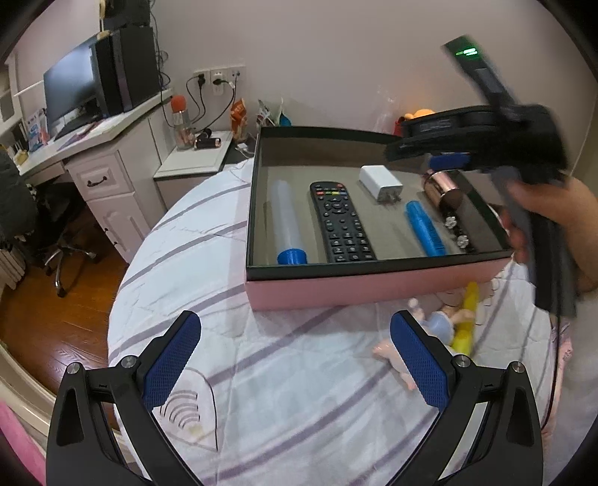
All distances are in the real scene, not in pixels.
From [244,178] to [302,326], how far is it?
0.687 feet

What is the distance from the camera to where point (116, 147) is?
533 mm

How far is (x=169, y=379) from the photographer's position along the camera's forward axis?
0.070 m

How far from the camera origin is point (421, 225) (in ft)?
0.756

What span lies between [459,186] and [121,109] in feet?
3.445

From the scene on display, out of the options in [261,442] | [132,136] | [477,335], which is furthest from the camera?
[132,136]

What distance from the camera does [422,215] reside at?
0.235m

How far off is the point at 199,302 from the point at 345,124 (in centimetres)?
112.1

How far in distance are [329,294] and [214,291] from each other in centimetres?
9.7

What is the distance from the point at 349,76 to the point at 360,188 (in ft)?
2.988

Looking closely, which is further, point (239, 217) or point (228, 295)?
point (239, 217)

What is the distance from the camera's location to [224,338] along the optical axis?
0.162m

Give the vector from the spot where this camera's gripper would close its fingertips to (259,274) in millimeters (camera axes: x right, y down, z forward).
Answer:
(-21, -17, 14)

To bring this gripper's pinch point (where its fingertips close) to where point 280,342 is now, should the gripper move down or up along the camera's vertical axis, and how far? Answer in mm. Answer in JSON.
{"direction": "down", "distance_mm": 38}

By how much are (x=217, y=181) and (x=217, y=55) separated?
36.39 inches

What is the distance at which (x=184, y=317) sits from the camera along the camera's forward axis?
95mm

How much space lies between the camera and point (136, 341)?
0.488 feet

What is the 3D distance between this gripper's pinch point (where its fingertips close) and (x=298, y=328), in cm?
5.1

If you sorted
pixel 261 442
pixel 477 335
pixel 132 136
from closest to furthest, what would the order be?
pixel 261 442 < pixel 477 335 < pixel 132 136

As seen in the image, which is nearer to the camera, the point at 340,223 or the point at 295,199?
the point at 340,223

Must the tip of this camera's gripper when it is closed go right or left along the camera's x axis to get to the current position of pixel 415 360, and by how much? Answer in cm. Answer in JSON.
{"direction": "right", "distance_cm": 5.1}

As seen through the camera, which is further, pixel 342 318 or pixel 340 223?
pixel 340 223

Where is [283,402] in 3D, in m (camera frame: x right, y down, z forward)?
(-0.007, 0.109, 0.134)

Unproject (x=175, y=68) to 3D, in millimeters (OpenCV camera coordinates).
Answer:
(-561, -844, 746)

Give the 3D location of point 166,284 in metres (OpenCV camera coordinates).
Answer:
(-0.117, 0.035, 0.187)

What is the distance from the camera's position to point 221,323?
170 millimetres

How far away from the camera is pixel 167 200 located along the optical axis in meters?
0.891
